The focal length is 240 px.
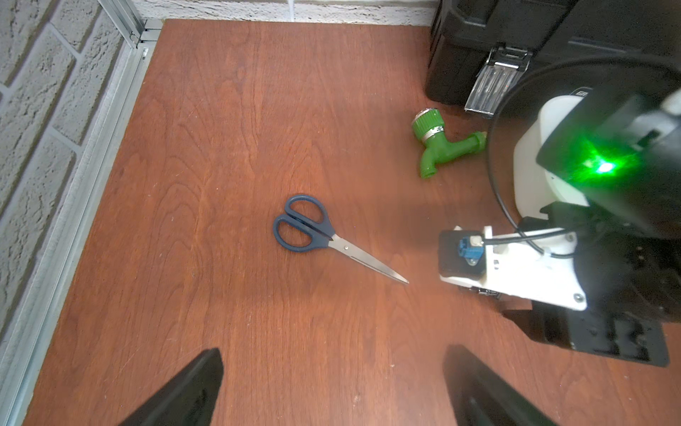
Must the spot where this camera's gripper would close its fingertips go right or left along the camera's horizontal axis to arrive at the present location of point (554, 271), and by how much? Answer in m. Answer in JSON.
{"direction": "right", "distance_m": 0.152}

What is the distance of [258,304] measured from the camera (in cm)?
25.8

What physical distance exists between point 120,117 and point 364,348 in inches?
18.35

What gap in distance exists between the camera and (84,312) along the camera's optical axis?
0.251m

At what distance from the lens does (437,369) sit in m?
0.244

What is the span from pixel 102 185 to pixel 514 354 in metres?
0.541

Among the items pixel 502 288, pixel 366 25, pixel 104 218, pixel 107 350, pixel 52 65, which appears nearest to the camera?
pixel 502 288

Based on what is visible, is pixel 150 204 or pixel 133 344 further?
pixel 150 204

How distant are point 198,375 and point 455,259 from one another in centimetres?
17.2

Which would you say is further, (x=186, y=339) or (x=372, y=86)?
(x=372, y=86)

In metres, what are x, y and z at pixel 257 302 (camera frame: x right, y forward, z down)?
(-0.085, 0.259, 0.085)

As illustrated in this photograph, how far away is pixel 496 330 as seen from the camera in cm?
25.9

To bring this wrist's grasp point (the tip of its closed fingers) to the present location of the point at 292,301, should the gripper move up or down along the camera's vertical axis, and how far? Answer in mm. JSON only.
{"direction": "down", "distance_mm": 34}

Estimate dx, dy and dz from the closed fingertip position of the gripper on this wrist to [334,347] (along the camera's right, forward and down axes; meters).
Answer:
(-0.001, 0.152, 0.074)

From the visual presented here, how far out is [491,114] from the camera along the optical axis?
33.4 centimetres

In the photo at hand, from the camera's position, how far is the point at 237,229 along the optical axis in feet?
0.941

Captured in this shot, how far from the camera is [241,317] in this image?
0.253 metres

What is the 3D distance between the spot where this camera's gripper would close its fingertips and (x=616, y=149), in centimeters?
15.9

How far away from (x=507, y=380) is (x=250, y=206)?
1.091ft

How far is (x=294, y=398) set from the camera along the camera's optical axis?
0.756 feet

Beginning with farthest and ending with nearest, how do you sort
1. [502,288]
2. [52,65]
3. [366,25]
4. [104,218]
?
[366,25] > [52,65] > [104,218] > [502,288]

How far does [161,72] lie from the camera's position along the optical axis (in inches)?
14.77

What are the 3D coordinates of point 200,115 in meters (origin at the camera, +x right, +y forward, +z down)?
(-0.196, 0.346, -0.140)

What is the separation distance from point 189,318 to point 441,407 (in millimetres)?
269

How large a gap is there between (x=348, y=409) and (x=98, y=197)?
1.281 ft

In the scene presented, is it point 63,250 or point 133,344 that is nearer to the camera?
point 133,344

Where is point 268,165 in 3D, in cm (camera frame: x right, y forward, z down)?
(-9.0, 31.9, -6.6)
